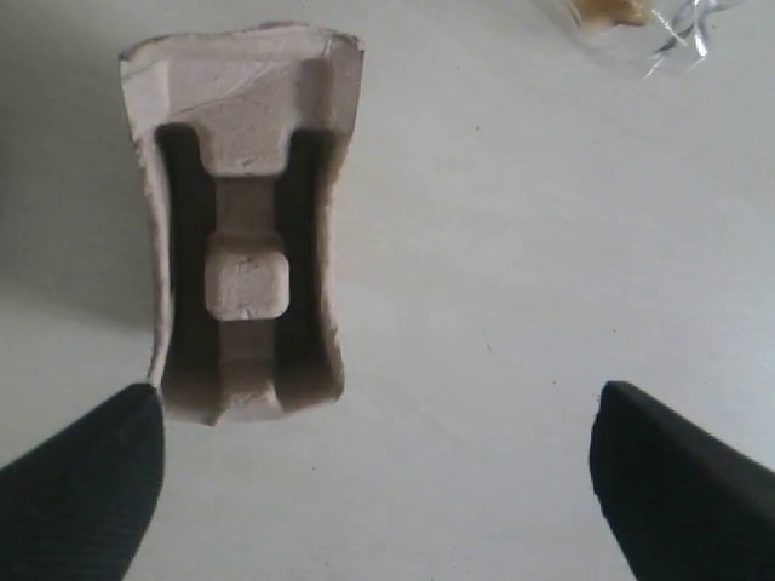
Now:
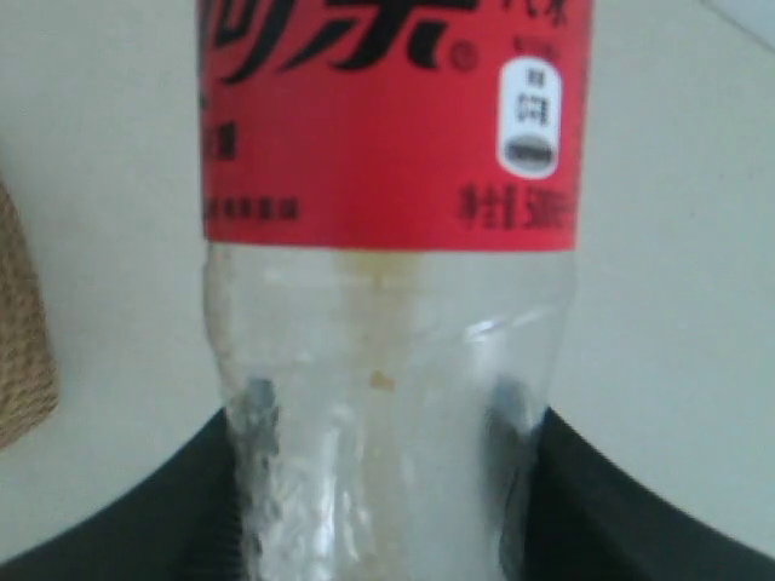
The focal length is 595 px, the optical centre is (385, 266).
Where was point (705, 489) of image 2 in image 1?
[739, 117]
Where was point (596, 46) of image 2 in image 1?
out of view
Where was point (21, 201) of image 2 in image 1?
out of view
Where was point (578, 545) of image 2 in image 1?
on the gripper
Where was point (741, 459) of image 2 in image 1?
[769, 75]
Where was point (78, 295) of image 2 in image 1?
out of view
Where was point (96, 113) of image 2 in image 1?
out of view
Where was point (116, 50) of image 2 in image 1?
out of view
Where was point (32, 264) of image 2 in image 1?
out of view
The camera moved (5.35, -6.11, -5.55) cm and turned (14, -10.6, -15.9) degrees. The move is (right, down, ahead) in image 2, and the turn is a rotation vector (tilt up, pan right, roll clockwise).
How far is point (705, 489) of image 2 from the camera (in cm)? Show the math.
In image 1: (739, 117)
Lens distortion: small
With the camera's turn undone = (739, 117) rotated by (-14, 10.6, 15.9) degrees = (914, 385)
Shift in x = 914 − 705 = 209 px
Pixels from centre = 914 − 385 = 529 px
Depth = (focal length × move right − pixels from centre × move ahead) ÷ shift = (595 × 5.35 − 529 × (-5.55)) ÷ 209 = (3183.25 − (-2935.95)) ÷ 209 = 6119.2 ÷ 209 = 29.3 cm
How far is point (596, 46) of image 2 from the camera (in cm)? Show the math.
In image 1: out of view, so can't triangulate
Estimated depth ≈ 29.8 cm
